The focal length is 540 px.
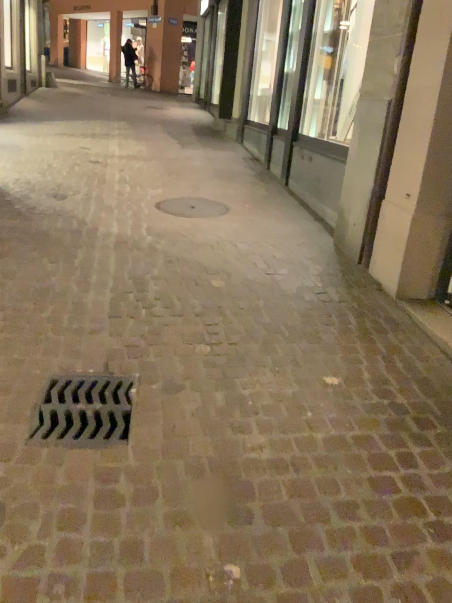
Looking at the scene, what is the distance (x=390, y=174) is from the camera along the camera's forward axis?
141 inches

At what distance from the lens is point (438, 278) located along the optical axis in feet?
11.2

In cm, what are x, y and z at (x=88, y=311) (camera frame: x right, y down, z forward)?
(-75, 5, 299)

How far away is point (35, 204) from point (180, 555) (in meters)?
3.81

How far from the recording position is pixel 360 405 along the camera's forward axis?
232 centimetres

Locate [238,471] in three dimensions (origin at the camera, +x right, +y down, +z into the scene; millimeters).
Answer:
(43, 594, 1905)

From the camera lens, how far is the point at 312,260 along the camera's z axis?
3.99m

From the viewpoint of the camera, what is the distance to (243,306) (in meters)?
3.18

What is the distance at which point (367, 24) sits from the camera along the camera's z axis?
3.99m

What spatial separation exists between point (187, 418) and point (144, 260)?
5.81 feet

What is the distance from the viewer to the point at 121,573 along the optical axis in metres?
1.50

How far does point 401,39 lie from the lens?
3430 millimetres

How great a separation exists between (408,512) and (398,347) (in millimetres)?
1202

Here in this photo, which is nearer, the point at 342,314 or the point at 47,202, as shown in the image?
the point at 342,314

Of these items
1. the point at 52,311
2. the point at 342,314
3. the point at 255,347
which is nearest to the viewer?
the point at 255,347

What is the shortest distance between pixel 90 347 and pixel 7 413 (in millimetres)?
617

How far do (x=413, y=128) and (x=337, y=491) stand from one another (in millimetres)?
2397

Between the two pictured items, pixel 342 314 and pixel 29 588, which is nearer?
pixel 29 588

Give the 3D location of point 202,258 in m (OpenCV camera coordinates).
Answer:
(-0.17, -0.31, 3.87)

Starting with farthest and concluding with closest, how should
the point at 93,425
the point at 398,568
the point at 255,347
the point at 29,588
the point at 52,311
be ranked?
the point at 52,311 > the point at 255,347 > the point at 93,425 > the point at 398,568 > the point at 29,588

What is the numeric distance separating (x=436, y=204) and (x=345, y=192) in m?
1.09

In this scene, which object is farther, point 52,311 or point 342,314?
point 342,314

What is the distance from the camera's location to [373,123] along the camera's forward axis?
3868mm
